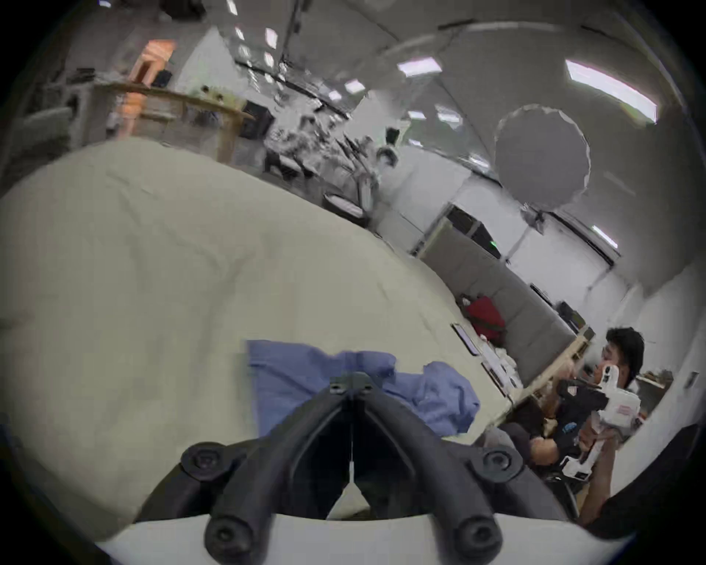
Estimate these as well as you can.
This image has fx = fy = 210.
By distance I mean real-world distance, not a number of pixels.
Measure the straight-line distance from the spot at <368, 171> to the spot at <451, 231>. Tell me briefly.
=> Around 147 centimeters.
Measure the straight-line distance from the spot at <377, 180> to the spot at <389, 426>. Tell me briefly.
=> Around 292 centimeters.
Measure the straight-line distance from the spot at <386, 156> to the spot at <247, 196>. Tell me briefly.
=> Around 219 centimeters.
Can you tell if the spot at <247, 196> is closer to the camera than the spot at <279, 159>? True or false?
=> true
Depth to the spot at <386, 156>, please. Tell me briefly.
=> Its depth is about 224 centimeters.
